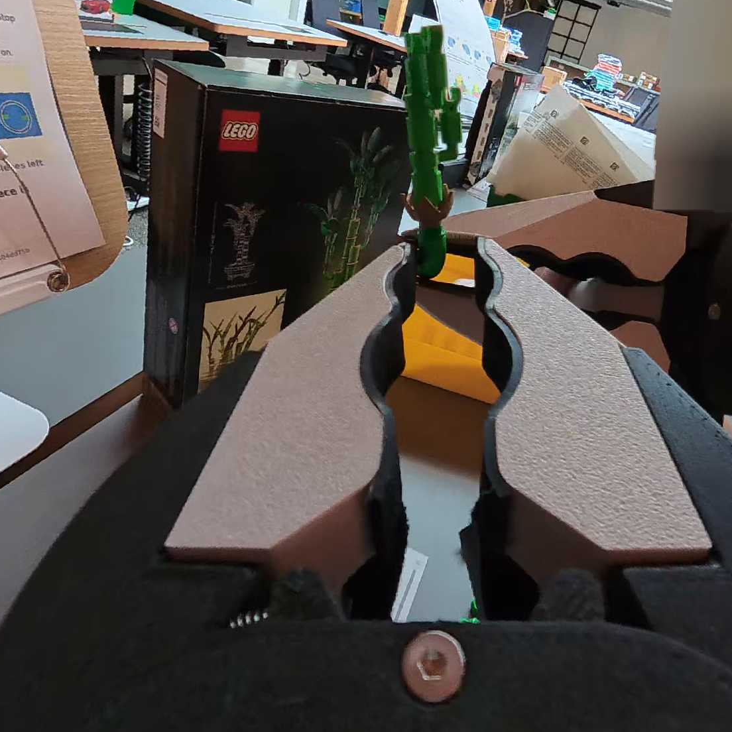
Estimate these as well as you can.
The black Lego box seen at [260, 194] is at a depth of 358 mm.
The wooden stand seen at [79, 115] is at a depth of 347 mm.
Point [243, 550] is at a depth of 71 mm.
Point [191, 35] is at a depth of 2077 mm.
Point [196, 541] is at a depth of 73 mm.
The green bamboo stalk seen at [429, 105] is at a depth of 120 mm.
